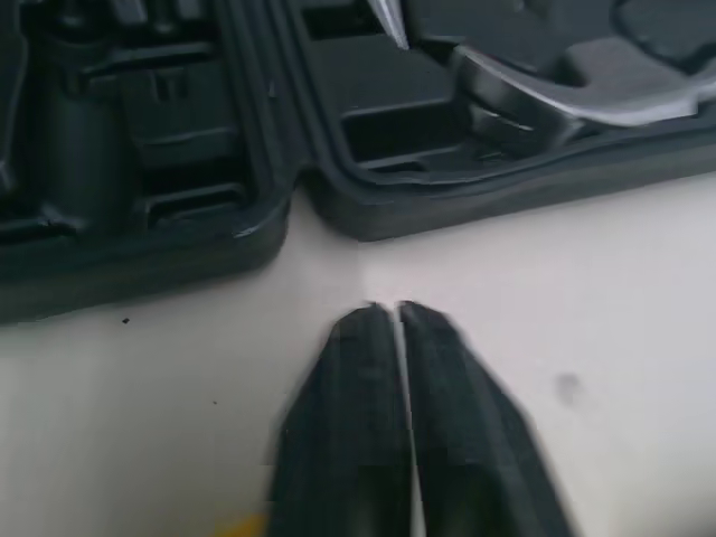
<question>What's the distance from my viewpoint to the spot at 457,86? Measure in inches. Answer in a sentence.</question>
<answer>The distance between the lens and the spot at 457,86 is 5.4 inches.</answer>
<question>Depth reading at the spot at 100,317? Measure in inches. Answer in a sentence.</question>
<answer>From where the picture was taken, the spot at 100,317 is about 4.4 inches away.</answer>
<question>Checking: how far is the spot at 339,298 from my camera right now? Measure in inches. Answer in a sentence.</question>
<answer>The depth at the spot at 339,298 is 4.7 inches.</answer>
<question>What depth would a depth sensor at the camera report for the spot at 506,251? Measure in inches. Answer in a sentence.</question>
<answer>From the look of it, the spot at 506,251 is 5.2 inches from the camera.</answer>
<question>How far does the spot at 457,86 sit from the spot at 100,317? Measure in inches. Answer in a sentence.</question>
<answer>The spot at 100,317 and the spot at 457,86 are 4.8 inches apart.</answer>
<question>How far from the camera would you say the spot at 347,286 is? Measure in inches. Answer in a sentence.</question>
<answer>The z-distance from the camera to the spot at 347,286 is 4.8 inches.</answer>
<question>Tell me how far into the scene the spot at 401,152 sits, measured from the camera. Measure in inches. Answer in a sentence.</question>
<answer>The spot at 401,152 has a depth from the camera of 5.5 inches.</answer>
